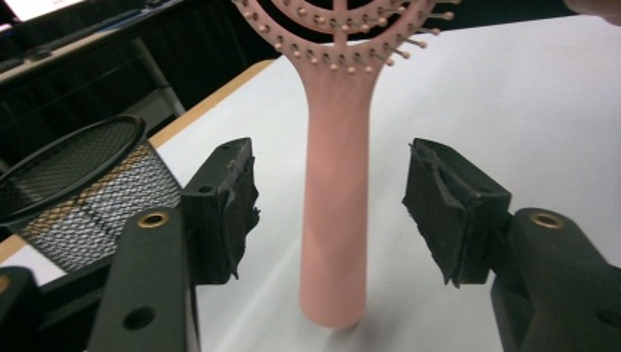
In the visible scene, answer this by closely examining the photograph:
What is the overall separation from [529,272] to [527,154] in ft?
0.610

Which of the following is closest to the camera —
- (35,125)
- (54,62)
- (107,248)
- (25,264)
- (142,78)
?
(107,248)

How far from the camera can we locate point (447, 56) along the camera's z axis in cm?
35.8

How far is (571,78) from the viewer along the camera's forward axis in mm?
262

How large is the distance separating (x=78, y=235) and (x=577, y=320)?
19.2cm

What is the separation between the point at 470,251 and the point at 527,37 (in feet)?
1.189

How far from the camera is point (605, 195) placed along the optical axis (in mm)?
174

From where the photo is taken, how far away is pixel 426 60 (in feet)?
1.197

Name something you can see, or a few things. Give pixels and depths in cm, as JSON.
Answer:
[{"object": "handle", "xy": [337, 213], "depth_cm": 12.1}]

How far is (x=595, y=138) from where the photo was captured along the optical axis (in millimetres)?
206

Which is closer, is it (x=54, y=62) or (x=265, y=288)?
(x=265, y=288)

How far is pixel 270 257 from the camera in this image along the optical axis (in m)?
0.209

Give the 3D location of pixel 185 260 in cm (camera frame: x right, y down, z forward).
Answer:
(-2.5, 1.7, 6.2)

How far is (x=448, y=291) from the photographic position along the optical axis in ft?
0.519

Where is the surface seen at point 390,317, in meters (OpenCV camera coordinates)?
(0.039, 0.070, 0.157)

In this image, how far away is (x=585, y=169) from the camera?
191mm

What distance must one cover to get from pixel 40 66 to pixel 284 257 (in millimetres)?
1082

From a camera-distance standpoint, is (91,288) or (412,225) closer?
(91,288)
